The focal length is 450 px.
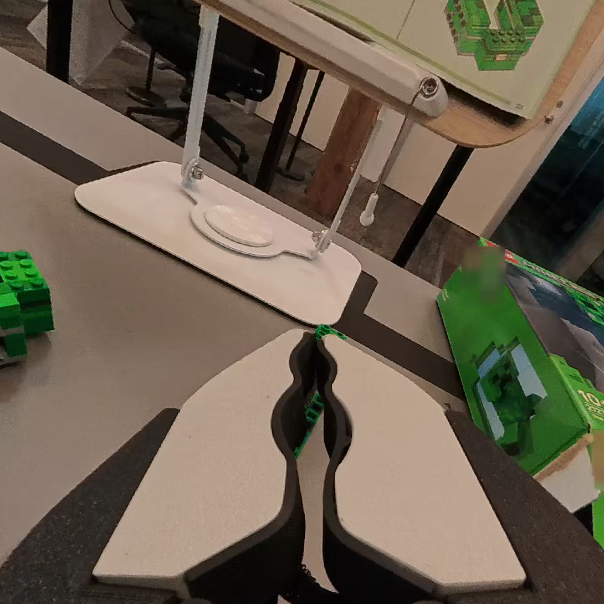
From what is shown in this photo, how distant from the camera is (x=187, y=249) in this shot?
0.35 meters

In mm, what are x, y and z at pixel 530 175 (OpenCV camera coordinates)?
(1651, -872, 3354)

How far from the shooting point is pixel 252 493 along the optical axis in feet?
0.24

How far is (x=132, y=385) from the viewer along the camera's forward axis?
0.749 feet

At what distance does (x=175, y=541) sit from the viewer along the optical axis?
0.209 ft

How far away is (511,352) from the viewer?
0.31 m

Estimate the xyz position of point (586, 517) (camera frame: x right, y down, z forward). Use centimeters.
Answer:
(14.0, 10.7, 20.2)

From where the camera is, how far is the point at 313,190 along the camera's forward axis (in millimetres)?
2544

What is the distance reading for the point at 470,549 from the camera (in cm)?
6.1

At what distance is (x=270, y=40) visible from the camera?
0.33 m

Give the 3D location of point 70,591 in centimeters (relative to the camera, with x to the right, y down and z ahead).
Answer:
(-3.2, 4.0, 5.7)

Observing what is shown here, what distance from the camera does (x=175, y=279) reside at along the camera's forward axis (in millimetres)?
323
